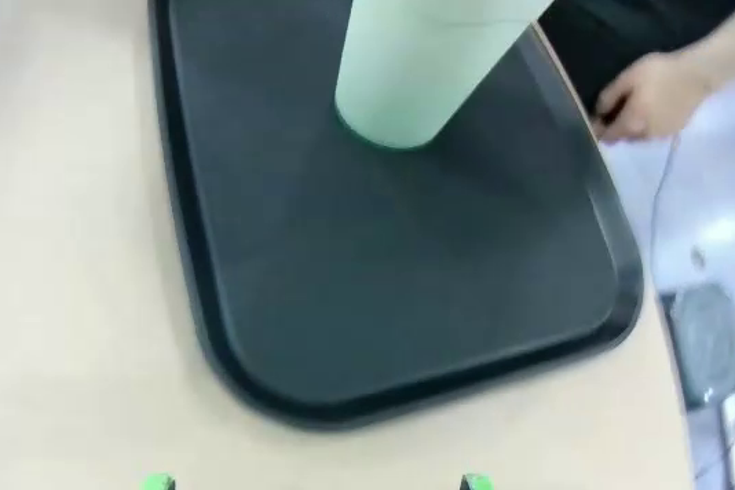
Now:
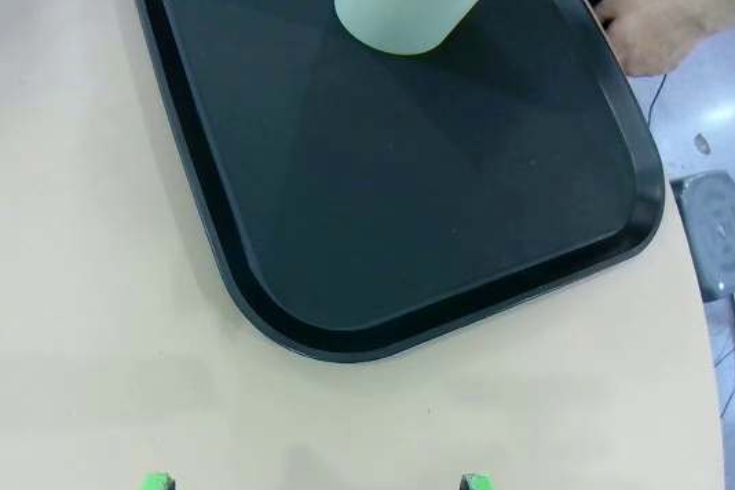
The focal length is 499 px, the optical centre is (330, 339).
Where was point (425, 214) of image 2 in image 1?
[405, 300]
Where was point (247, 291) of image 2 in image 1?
[224, 357]
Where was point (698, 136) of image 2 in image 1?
[693, 249]
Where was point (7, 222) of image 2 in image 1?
[7, 260]
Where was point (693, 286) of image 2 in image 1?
[670, 382]
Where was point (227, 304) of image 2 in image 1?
[204, 369]
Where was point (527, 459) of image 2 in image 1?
out of view
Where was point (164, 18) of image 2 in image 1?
[178, 90]
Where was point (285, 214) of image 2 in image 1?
[269, 288]
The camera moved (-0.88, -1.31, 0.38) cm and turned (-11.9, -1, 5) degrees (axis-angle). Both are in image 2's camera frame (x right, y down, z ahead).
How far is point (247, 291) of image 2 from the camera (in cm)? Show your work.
In image 1: (224, 357)
Lens distortion: small
With the camera's turn undone = (224, 357) rotated by (11.9, 1, -5) degrees = (229, 262)
Shift in y = 262 − 291 = -29 px
Pixels from centre = 262 − 339 = -77 px
Depth = (focal length × move down − pixels from centre × move ahead) / shift = (499 × (-1.31) − (-77) × 0.38) / (-29) = (-653.69 − (-29.26)) / (-29) = -624.43 / (-29) = 21.5 cm
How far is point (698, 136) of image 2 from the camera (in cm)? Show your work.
In image 1: (693, 249)
Lens distortion: too large to triangulate
Depth ≈ 130.3 cm
